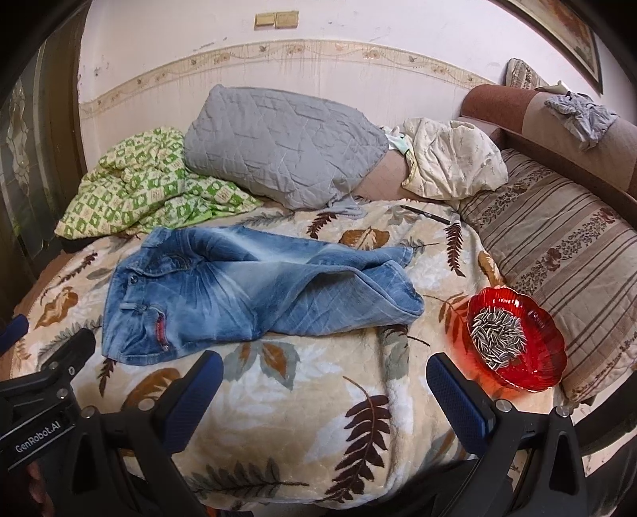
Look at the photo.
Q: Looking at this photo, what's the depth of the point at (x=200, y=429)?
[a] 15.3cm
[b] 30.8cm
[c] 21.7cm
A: [c] 21.7cm
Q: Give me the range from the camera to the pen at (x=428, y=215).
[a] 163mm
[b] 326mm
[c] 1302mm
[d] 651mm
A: [d] 651mm
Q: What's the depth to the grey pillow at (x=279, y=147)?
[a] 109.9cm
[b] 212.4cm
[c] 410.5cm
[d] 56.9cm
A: [d] 56.9cm
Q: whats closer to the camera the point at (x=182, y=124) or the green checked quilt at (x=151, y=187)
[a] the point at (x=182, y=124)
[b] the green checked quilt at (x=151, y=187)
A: [b] the green checked quilt at (x=151, y=187)
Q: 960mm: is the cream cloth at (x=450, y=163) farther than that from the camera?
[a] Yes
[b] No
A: [b] No
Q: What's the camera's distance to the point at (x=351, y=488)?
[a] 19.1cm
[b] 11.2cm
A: [a] 19.1cm
